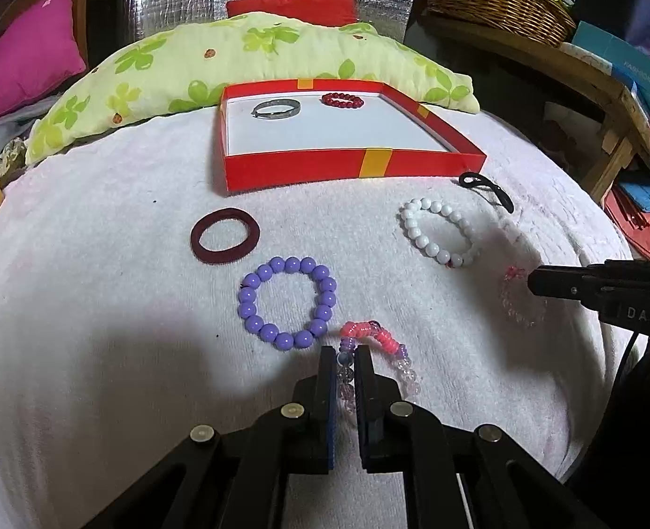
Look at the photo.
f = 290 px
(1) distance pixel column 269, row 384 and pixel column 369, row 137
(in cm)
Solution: Roughly 28.1 cm in a straight line.
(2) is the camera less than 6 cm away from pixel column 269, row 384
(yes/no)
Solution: no
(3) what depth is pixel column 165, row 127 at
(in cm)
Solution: Approximately 32.3 cm.
